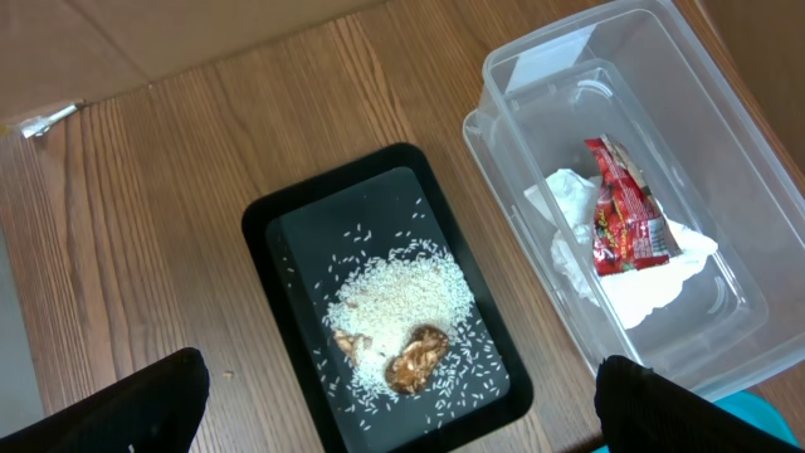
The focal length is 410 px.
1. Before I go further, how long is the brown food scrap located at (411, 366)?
about 6.8 centimeters
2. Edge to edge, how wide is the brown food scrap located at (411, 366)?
about 3.2 centimeters
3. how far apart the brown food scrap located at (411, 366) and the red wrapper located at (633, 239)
about 23.0 centimeters
